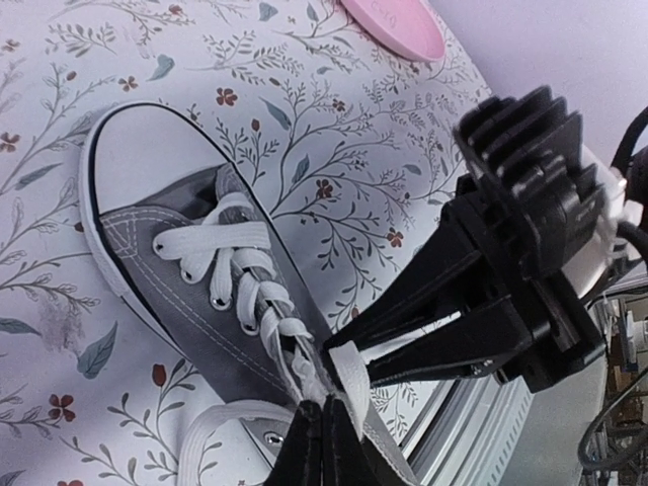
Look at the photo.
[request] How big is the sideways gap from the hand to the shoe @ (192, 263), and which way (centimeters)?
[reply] About 4.9 cm left.
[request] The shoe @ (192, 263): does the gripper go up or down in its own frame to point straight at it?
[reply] Shift up.
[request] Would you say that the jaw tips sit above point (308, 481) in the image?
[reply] Yes.
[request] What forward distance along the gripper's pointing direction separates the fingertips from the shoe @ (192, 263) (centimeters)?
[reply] Still 4.6 cm.
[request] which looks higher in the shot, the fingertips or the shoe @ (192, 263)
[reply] The shoe @ (192, 263) is higher in the shot.
